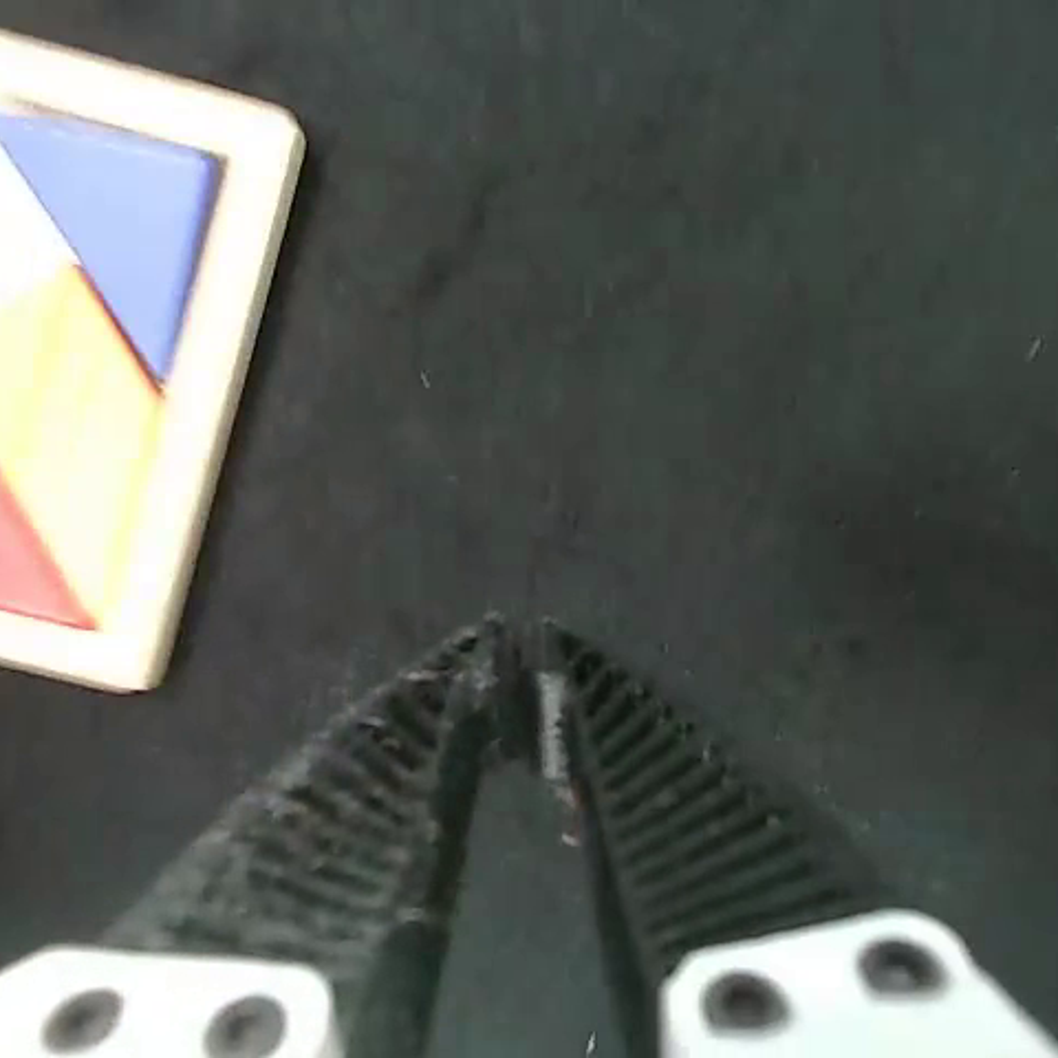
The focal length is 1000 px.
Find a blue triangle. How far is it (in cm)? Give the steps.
Pixel: (128, 199)
Opposite edges: (74, 248), (213, 159)
Size in pixels = √((213 − 74)² + (248 − 159)²) = 165 px
Actual size ≈ 3.3 cm
Depth = focal length × actual size ÷ size in pixels = 1000 × 3.3 ÷ 165 = 20.0 cm
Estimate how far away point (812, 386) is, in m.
0.219
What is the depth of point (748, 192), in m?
0.216
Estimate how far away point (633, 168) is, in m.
0.214
